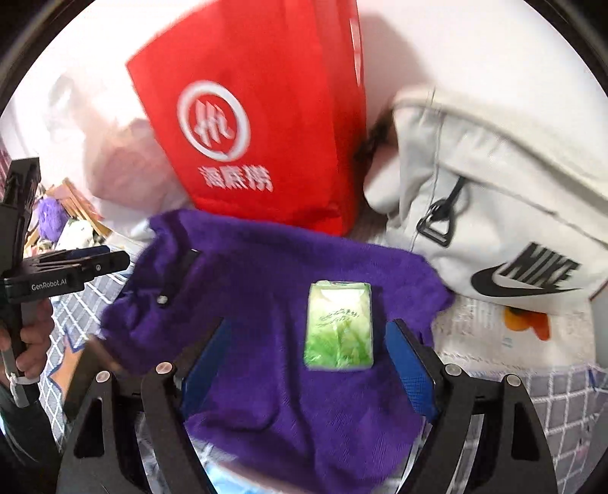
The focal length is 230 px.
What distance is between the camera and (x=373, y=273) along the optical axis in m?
0.208

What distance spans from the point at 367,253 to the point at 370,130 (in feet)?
0.443

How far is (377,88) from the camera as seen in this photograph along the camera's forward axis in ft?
0.668

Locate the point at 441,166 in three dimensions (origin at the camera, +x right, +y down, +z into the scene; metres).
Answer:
(0.102, -0.071, 0.149)

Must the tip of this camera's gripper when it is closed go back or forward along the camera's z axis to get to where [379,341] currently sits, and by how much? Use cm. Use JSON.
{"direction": "forward", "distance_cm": 4.9}

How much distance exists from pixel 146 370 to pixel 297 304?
173 millimetres

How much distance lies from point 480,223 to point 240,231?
246mm

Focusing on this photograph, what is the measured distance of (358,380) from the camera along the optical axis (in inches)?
6.55

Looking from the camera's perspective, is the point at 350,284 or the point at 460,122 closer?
the point at 460,122

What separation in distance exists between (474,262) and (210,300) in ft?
0.866

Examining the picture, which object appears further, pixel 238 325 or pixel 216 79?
pixel 238 325

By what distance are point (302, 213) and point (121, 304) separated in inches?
9.74

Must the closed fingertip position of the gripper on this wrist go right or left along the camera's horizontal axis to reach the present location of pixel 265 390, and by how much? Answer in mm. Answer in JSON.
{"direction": "left", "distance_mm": 38}

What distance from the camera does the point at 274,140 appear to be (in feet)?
0.574

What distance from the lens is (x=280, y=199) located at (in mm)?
227

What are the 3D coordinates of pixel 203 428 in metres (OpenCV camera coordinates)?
(-0.079, 0.128, 0.129)

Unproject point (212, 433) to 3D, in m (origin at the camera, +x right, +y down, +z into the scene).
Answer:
(-0.072, 0.130, 0.128)

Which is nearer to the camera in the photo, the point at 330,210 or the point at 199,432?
the point at 199,432

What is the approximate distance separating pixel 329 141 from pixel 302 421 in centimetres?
22.0

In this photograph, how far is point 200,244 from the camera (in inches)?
11.38

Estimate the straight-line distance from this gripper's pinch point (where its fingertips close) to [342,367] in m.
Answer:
0.059

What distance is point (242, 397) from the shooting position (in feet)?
0.563

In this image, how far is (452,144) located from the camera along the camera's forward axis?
0.435ft

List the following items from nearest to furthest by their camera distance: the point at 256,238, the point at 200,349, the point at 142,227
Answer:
the point at 200,349, the point at 256,238, the point at 142,227

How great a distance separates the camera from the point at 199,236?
0.289m

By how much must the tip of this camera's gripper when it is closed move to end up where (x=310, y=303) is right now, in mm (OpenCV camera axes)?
(0, 2, 70)

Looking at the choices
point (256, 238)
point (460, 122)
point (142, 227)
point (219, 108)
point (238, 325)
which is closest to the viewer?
point (460, 122)
